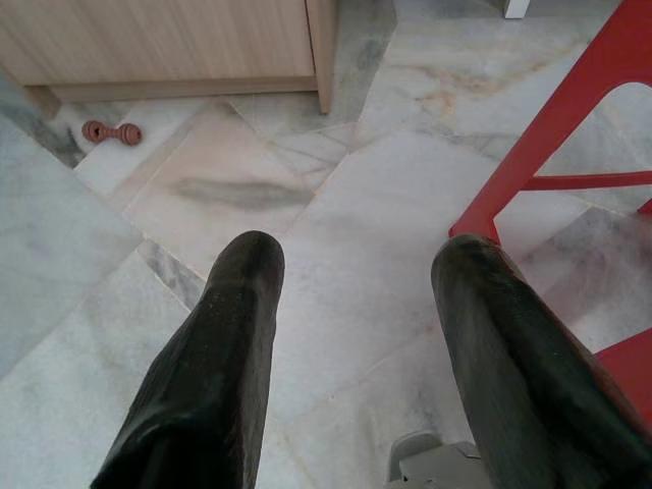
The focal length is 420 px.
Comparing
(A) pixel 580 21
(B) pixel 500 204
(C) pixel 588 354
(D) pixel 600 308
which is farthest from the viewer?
(A) pixel 580 21

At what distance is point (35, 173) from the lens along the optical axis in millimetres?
775

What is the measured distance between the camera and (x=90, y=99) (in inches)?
32.41

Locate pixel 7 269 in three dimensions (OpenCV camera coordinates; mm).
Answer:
(-535, 45, 688)

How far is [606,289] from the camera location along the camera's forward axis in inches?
23.13

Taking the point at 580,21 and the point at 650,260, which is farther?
the point at 580,21

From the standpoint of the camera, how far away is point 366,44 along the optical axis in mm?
856

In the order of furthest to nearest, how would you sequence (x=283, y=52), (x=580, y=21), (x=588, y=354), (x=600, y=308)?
(x=580, y=21)
(x=283, y=52)
(x=600, y=308)
(x=588, y=354)

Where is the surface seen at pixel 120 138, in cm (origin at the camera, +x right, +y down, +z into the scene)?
(-38.7, -19.6, 77.0)

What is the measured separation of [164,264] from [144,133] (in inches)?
11.47

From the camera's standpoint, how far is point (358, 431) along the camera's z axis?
53.2cm

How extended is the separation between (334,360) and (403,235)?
22.1cm

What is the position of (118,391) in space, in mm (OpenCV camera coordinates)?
(-297, 213, 585)

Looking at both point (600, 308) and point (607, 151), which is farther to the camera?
point (607, 151)

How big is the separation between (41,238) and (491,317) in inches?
32.46

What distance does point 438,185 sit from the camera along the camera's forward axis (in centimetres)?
68.8

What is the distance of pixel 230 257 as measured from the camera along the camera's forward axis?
0.296 ft

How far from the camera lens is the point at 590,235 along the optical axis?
0.624m

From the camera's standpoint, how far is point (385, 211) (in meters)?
0.675

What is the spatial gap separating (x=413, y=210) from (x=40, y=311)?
61.6 cm

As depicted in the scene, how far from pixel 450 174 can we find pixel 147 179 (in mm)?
536

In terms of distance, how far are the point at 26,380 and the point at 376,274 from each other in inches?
21.23

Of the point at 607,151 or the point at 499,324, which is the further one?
the point at 607,151
